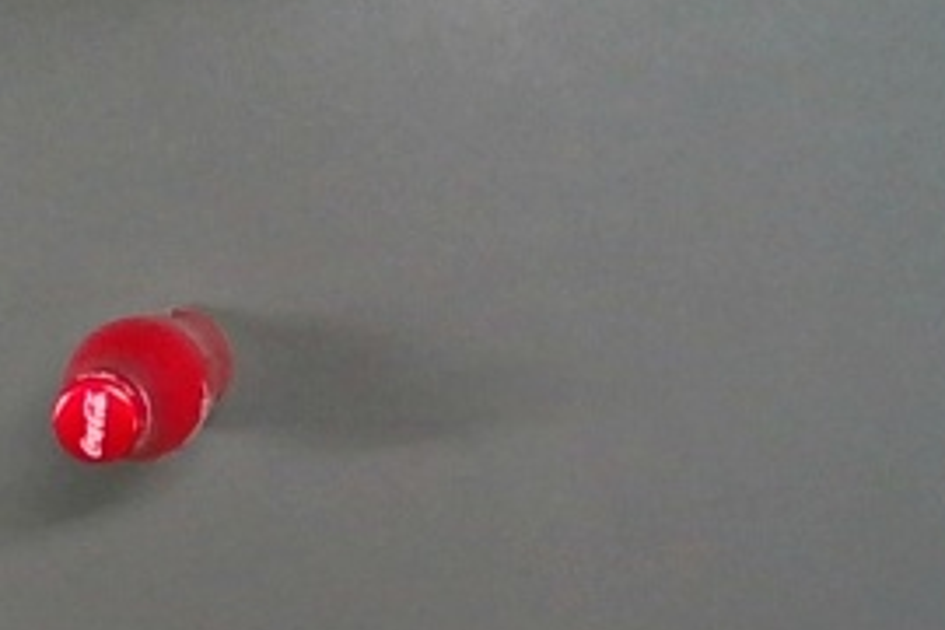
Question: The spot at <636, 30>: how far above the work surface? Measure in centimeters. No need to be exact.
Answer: approximately 0 centimeters

